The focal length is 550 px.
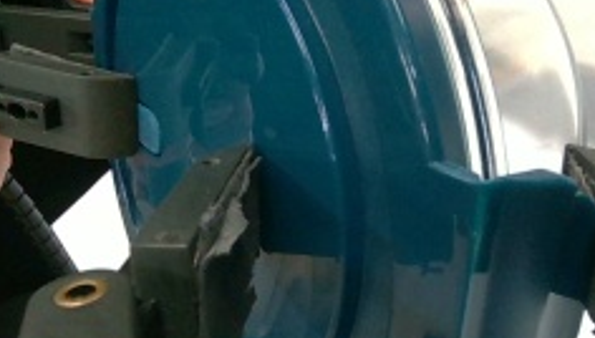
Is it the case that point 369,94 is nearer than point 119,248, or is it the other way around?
point 369,94

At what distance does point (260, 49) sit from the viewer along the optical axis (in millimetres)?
93

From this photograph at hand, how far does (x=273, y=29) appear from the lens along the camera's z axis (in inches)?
3.53

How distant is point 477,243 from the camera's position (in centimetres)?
6.3

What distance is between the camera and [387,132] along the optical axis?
7.6 centimetres

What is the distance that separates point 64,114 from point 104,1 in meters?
0.039

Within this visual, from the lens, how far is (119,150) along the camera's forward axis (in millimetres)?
160

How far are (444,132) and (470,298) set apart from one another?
2.1cm

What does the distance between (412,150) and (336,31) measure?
0.022 m

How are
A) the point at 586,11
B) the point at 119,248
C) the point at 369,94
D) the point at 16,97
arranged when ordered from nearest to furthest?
1. the point at 369,94
2. the point at 16,97
3. the point at 586,11
4. the point at 119,248

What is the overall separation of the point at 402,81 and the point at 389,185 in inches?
0.58

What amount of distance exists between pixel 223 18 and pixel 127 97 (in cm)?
6.4

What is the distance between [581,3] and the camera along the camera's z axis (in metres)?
0.333

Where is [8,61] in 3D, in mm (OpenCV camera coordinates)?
(-77, -29, 155)

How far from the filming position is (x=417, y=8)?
2.85 inches

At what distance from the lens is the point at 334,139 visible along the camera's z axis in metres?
0.082

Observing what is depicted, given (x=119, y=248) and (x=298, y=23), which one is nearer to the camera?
(x=298, y=23)

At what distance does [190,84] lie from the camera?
12.4 cm

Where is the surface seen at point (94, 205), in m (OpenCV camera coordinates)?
(-0.167, 0.030, 0.480)

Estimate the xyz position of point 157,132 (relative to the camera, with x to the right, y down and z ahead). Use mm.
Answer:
(-38, -10, 158)

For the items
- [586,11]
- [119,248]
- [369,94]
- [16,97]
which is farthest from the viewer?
[119,248]

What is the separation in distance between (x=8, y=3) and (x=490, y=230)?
227 mm
